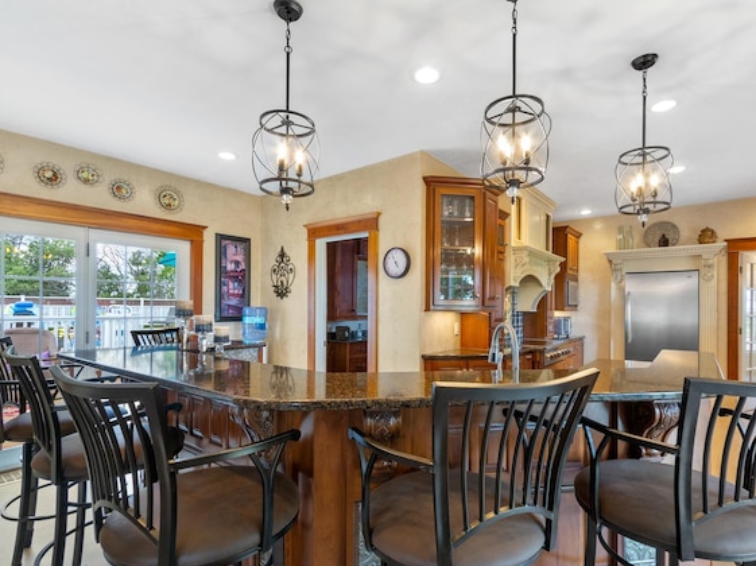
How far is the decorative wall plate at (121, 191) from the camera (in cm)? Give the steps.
Endpoints: (109, 190), (134, 190)
True size ≈ 24.6 cm
Size in pixels = 134 − 109 = 25 px
Focal length ≈ 420 px
Depth = focal length × true size / size in pixels = 420 × 24.6 / 25 = 413.3 cm
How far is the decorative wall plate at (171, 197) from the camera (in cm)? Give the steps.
Endpoints: (156, 199), (183, 199)
True size ≈ 29.0 cm
Size in pixels = 183 − 156 = 27 px
Depth = focal length × true size / size in pixels = 420 × 29.0 / 27 = 451.1 cm
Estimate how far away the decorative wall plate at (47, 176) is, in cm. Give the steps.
Endpoints: (34, 175), (65, 175)
True size ≈ 26.9 cm
Size in pixels = 65 − 34 = 31 px
Depth = focal length × true size / size in pixels = 420 × 26.9 / 31 = 364.5 cm
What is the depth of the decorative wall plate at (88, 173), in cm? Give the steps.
Endpoints: (75, 175), (101, 175)
True size ≈ 23.7 cm
Size in pixels = 101 − 75 = 26 px
Depth = focal length × true size / size in pixels = 420 × 23.7 / 26 = 382.8 cm
